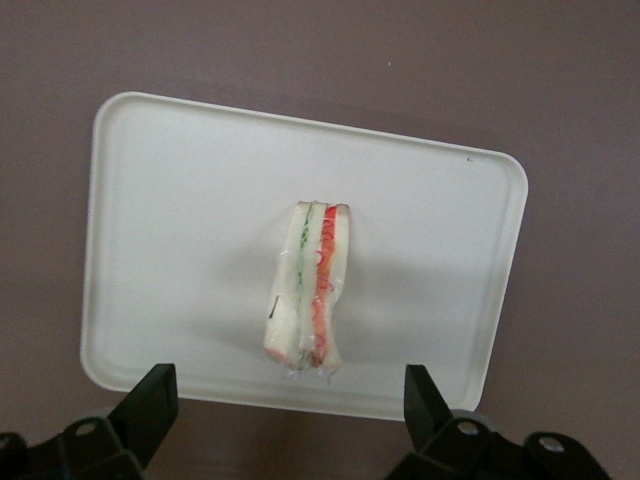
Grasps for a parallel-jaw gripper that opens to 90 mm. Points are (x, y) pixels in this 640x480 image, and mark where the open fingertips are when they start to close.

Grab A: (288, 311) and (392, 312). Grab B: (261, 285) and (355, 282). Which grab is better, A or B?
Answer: B

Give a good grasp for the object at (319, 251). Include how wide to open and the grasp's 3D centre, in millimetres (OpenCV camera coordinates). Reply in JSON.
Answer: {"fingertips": [[263, 283], [352, 288]], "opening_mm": 76, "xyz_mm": [-12, 35, 330]}

